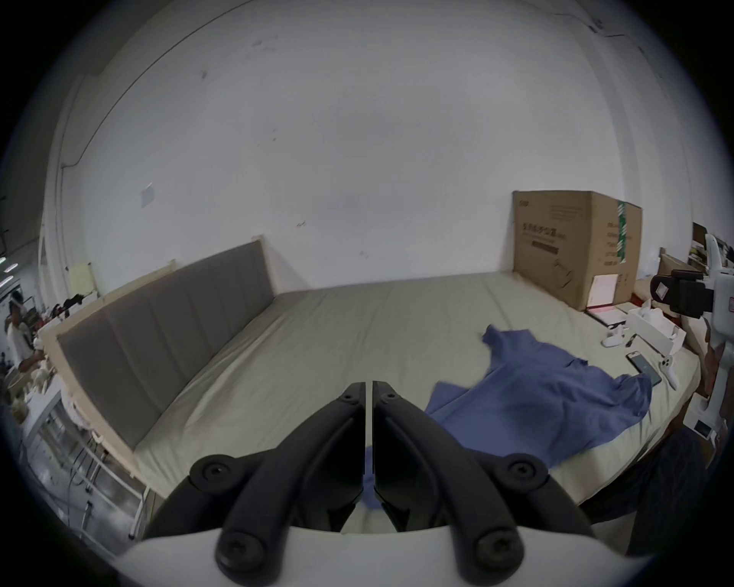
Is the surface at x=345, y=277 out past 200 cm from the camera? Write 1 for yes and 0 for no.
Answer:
0
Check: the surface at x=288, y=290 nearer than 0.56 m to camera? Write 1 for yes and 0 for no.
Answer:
0
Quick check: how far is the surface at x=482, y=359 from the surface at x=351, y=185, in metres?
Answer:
About 1.009 m.
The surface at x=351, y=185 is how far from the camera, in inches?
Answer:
41.7 in or so.
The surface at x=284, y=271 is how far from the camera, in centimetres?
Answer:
That's 125.5 cm.
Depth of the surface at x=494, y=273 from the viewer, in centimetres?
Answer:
About 115.7 cm from the camera.
